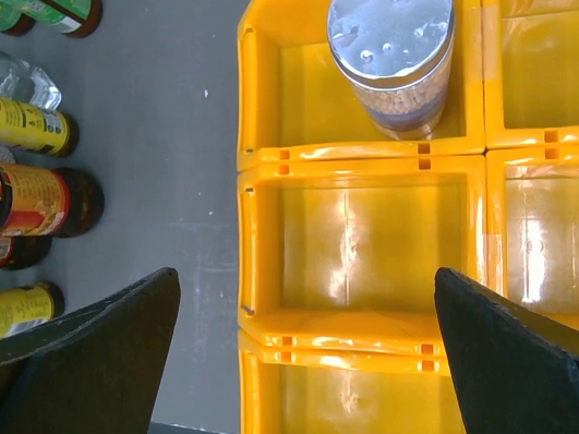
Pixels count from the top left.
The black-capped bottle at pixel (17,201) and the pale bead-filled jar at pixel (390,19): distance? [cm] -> They're about 30 cm apart.
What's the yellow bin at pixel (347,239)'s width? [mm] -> It measures about 117 mm.
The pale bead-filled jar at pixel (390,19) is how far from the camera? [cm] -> 19 cm from the camera.
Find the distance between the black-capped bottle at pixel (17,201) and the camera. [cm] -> Roughly 32 cm from the viewpoint.
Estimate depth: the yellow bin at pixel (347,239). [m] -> 0.34 m, roughly.
